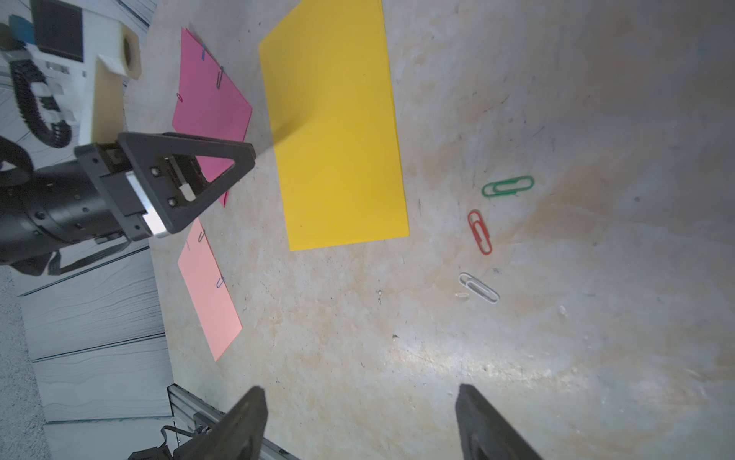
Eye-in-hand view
Need to know how much deeper the bare yellow sheet at [338, 131] is than pixel [477, 124]. Roughly is fine. Use a full sentence.
The depth gap between pixel [477, 124] and the farther bare yellow sheet at [338, 131] is 7 cm.
Need to know how much deeper pixel [642, 112] is than pixel [467, 439]. Roughly is fine. Use a full sentence.
The depth gap between pixel [467, 439] and the farther pixel [642, 112] is 3 cm.
Need to know how much deeper the magenta sheet at [210, 103] is than pixel [601, 413]. Roughly is fine. Use a full sentence.
The depth gap between pixel [601, 413] and the farther magenta sheet at [210, 103] is 22 cm.
Need to know how much deeper pixel [138, 435] is than pixel [329, 259]. Roughly is fine. Use a full sentence.
The depth gap between pixel [329, 259] and the farther pixel [138, 435] is 37 cm.
